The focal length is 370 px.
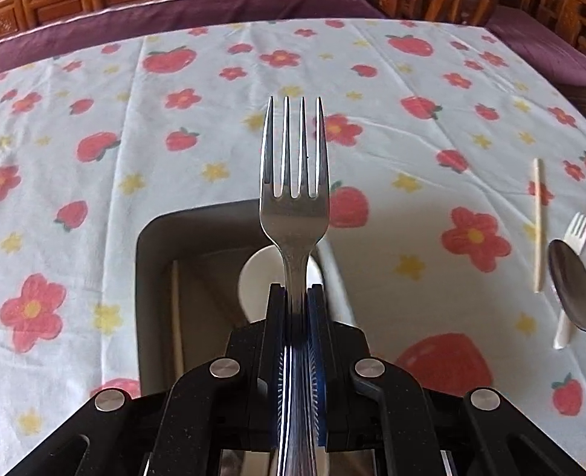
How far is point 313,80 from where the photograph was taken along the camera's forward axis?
44.1cm

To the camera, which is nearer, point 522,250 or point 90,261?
point 90,261

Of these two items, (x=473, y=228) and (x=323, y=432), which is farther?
(x=473, y=228)

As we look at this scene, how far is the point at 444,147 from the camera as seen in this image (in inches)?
14.78

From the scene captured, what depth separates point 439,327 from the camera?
25.7cm

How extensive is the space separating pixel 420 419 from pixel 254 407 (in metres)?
0.036

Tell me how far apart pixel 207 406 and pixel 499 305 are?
27.0cm

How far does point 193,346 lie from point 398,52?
1.646 feet

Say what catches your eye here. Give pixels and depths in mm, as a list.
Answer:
- grey metal box [153,264]: 245 mm
- purple cushion [201,4]: 880 mm
- white cloth [56,155]: 348 mm
- steel fork [294,219]: 140 mm

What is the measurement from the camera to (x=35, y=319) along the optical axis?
0.792ft

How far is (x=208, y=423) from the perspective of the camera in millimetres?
66

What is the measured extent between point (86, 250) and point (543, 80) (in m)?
0.728

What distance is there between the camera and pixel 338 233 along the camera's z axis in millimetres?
304

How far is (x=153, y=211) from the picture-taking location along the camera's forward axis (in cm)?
30.9

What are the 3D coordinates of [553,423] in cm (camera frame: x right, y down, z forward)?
(19.5, 14.7, 20.5)

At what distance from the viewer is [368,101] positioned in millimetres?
418

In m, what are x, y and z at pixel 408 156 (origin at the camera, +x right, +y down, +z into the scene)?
(0.119, -0.082, 0.363)

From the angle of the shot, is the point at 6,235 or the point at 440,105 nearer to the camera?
the point at 6,235
